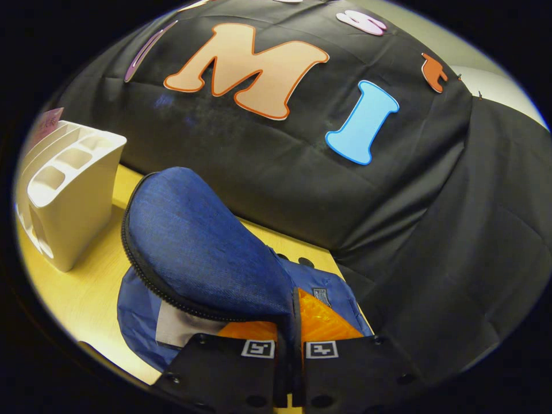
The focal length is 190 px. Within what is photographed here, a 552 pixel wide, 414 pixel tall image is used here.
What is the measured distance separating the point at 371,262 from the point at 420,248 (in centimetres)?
24.3

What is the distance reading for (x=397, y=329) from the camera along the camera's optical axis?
49.6cm

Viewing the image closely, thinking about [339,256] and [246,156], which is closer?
[246,156]

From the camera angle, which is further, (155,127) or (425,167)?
(425,167)

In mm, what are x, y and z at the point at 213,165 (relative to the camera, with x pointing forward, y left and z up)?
(477, 174, 128)

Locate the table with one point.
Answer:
(78,287)

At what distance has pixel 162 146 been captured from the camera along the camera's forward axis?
43.2 cm

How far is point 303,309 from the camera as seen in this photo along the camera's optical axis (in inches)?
4.04

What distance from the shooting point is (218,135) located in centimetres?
43.9

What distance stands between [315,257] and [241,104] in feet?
1.794

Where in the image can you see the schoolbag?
[136,305]

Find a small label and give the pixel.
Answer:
(321, 295)

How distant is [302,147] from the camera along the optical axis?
1.549ft

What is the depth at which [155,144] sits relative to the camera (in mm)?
425

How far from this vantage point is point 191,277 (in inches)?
3.14

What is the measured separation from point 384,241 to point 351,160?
413 millimetres

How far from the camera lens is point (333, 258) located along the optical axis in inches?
23.45

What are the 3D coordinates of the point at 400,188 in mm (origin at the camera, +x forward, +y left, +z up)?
(551, -446, 81)

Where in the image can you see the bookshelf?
(68, 195)

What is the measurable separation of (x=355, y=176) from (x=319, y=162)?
5.05 inches

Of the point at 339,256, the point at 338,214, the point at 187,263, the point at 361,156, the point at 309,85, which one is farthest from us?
the point at 339,256
